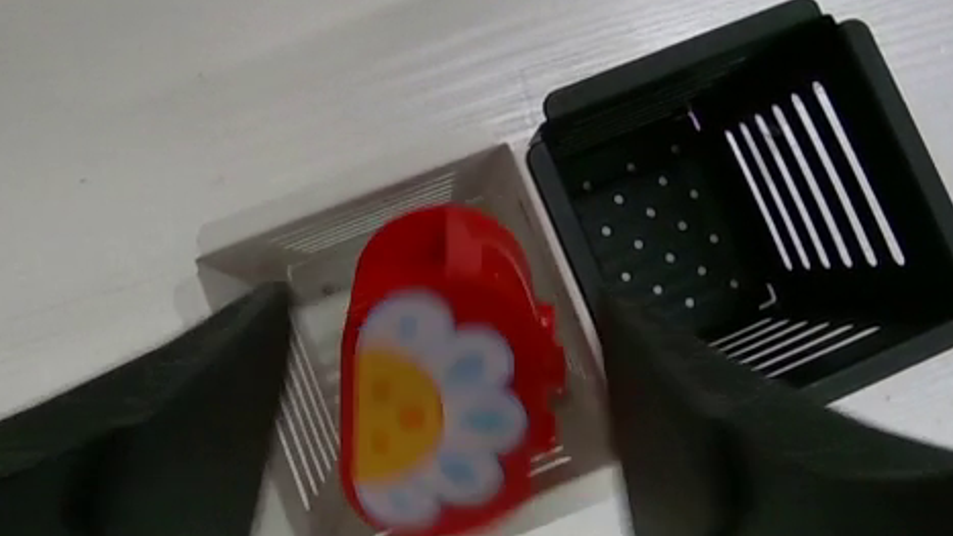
Q1. Could you work out how far sideways the hand needs to shift to line up with the black bin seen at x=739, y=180? Report lengths in millimetres.
A1. 97 millimetres to the right, approximately.

Q2. Project the fingertip-to-black bin vector onto the approach axis: how long is it? Report lengths in millimetres.
A2. Roughly 96 millimetres.

